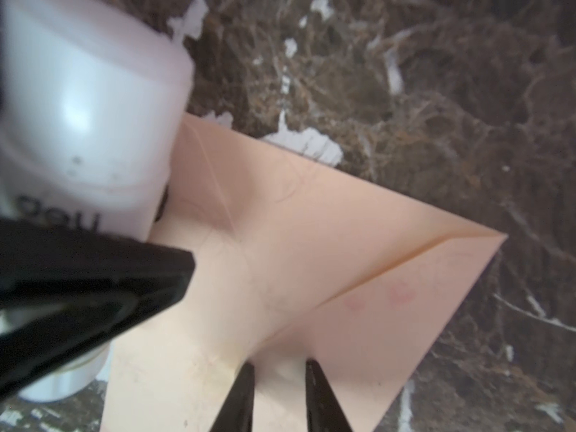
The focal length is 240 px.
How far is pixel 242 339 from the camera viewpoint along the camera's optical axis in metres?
0.09

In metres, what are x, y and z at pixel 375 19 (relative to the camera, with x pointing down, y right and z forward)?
(-0.049, 0.023, 0.065)

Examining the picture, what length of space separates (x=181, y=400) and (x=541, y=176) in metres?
0.15

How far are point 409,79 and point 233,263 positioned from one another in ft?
0.24

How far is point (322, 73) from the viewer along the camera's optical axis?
0.224 ft

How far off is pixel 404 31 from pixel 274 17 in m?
0.04

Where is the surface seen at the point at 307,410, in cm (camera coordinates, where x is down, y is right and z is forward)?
(6.4, 0.7, 8.5)

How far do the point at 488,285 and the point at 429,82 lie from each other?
68mm

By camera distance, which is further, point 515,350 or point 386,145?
point 515,350

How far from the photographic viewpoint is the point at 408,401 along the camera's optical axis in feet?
0.34

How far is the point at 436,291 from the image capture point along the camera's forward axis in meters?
0.09

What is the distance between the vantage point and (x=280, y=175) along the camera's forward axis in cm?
7.4

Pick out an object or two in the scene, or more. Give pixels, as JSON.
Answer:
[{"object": "white glue stick", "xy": [91, 112]}]

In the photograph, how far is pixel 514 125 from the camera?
0.07m

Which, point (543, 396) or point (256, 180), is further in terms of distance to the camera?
point (543, 396)

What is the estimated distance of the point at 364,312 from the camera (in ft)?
0.28

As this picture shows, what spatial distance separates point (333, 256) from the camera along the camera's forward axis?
80 mm
